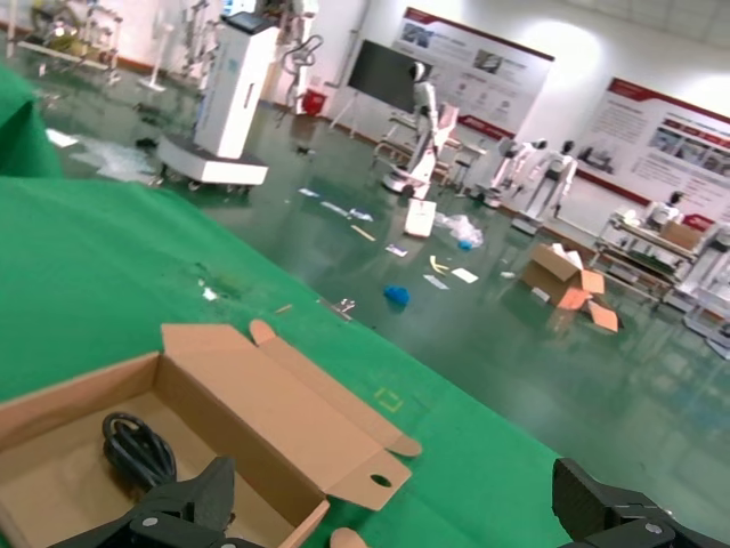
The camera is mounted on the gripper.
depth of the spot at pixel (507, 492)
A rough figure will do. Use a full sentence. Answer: From where the picture was taken, the spot at pixel (507, 492) is about 0.6 meters away.
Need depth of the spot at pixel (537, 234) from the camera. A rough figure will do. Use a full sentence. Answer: Judging by eye, the spot at pixel (537, 234) is 6.3 meters from the camera.
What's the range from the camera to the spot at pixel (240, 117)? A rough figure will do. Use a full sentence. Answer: From where the picture was taken, the spot at pixel (240, 117) is about 3.0 meters away.
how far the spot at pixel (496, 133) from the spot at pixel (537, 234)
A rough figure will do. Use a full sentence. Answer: Taking depth into account, the spot at pixel (496, 133) and the spot at pixel (537, 234) are 1.6 meters apart.
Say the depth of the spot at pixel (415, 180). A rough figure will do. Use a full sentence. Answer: The spot at pixel (415, 180) is at a depth of 5.7 meters.
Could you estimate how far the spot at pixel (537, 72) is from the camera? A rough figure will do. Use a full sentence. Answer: From the lens, the spot at pixel (537, 72) is about 6.1 meters away.
